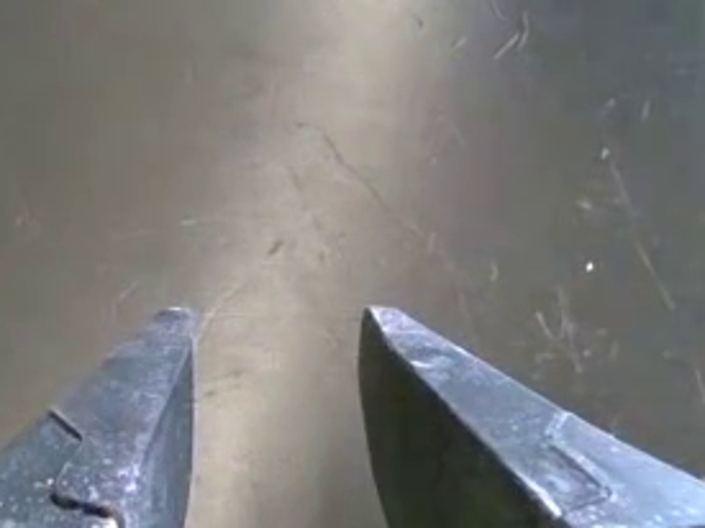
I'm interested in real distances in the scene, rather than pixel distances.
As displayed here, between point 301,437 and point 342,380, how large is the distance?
0.02 meters

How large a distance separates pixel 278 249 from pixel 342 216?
22mm

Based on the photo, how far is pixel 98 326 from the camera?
24.6 cm

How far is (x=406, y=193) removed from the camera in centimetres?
26.0

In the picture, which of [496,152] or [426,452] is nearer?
[426,452]

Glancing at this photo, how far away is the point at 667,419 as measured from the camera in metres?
0.24

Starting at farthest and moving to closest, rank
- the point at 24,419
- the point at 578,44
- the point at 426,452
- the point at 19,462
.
the point at 578,44 → the point at 24,419 → the point at 426,452 → the point at 19,462

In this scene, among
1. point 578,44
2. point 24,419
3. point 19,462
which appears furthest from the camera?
point 578,44

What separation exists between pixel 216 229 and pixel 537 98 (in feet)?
0.35

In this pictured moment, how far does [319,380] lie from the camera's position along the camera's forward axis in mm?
242

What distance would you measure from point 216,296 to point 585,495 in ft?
0.63

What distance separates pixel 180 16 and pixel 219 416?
0.14 meters

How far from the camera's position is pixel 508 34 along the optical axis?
276 millimetres

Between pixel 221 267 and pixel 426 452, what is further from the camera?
pixel 221 267

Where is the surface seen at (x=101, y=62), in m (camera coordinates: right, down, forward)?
(-0.086, -0.069, 0.272)

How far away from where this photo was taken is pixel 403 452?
0.09 metres

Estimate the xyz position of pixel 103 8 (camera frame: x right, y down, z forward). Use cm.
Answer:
(-8.7, -8.9, 27.9)

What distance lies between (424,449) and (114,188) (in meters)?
0.20

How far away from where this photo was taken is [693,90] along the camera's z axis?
0.27 metres

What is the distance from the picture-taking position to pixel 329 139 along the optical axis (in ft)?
0.87

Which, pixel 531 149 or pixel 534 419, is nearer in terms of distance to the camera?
pixel 534 419

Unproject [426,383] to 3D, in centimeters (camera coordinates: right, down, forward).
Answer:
(0.7, 1.2, 8.6)

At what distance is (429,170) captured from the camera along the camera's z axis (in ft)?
0.86
